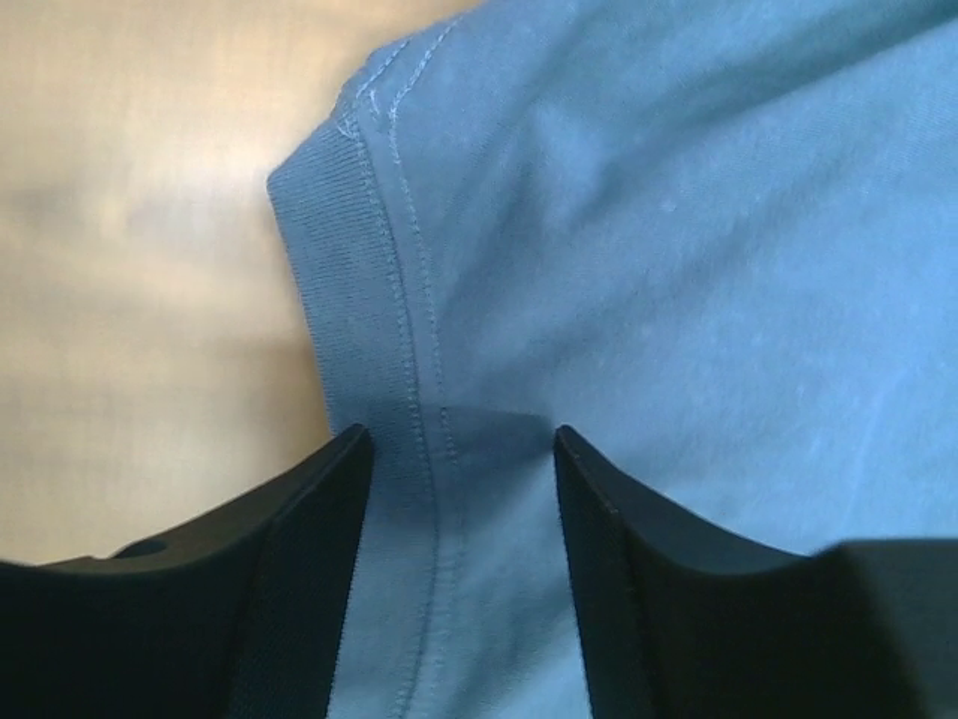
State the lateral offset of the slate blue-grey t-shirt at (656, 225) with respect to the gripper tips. right 0.053 m
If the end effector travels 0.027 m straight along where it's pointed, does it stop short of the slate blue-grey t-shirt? yes
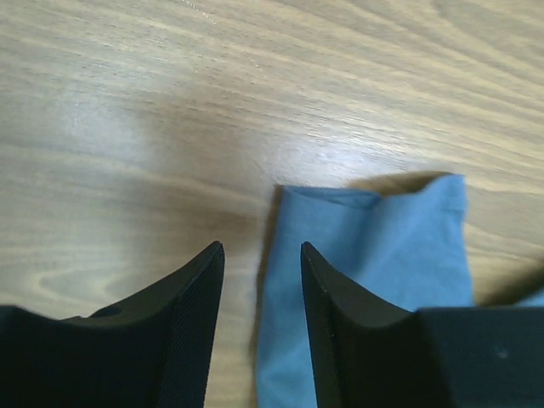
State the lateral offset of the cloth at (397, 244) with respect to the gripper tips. right 0.076 m
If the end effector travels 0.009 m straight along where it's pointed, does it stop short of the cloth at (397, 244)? yes
